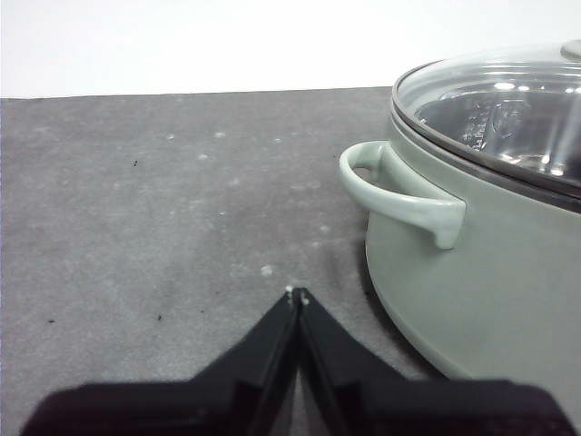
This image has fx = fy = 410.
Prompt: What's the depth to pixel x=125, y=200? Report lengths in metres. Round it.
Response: 0.42 m

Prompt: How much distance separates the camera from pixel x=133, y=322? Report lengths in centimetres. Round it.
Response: 28 cm

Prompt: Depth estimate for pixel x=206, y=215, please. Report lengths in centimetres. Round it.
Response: 39 cm

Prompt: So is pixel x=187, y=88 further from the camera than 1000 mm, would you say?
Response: Nope

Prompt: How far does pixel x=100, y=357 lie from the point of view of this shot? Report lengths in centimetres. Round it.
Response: 26 cm

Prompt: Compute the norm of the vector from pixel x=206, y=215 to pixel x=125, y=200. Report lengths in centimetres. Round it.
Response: 9 cm

